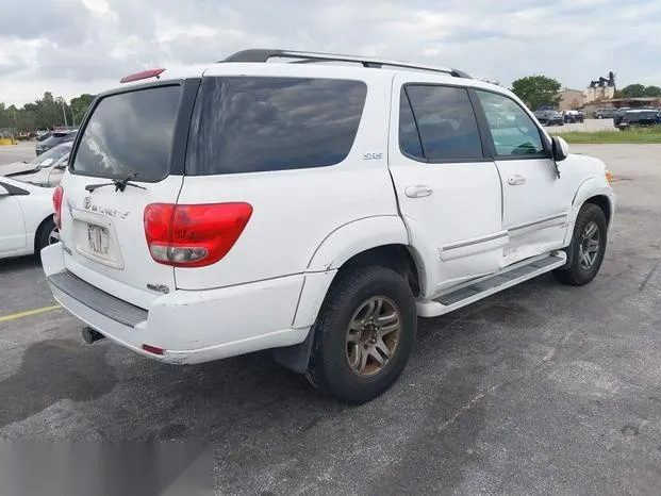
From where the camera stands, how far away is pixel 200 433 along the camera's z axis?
10.1 ft

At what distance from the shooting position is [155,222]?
2.59 m

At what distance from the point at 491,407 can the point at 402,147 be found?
1623 mm

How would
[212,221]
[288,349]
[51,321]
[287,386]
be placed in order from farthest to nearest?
[51,321]
[287,386]
[288,349]
[212,221]

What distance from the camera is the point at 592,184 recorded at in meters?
5.09

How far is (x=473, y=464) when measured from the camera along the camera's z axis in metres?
2.74

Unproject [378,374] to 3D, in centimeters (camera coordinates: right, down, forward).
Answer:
(29, 76, 336)

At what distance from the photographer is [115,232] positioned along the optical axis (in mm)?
2866

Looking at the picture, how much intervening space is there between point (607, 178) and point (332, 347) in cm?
378

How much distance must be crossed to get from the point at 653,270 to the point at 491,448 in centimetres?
414

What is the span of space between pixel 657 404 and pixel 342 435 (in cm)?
184

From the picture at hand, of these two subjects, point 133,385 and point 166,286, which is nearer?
point 166,286

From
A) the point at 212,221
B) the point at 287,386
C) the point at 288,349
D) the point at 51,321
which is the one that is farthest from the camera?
the point at 51,321

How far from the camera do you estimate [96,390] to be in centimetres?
363

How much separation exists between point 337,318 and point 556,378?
158cm

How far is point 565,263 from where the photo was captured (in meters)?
5.10

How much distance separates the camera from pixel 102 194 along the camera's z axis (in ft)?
9.83

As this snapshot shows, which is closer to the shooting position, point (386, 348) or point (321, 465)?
point (321, 465)

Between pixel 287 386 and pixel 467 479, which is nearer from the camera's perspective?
pixel 467 479

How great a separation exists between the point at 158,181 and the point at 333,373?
53.9 inches

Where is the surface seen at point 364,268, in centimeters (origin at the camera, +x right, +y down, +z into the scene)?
(19, 12, 321)

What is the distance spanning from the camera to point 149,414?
3300 mm

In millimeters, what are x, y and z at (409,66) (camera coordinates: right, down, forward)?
(535, -1232, 3805)
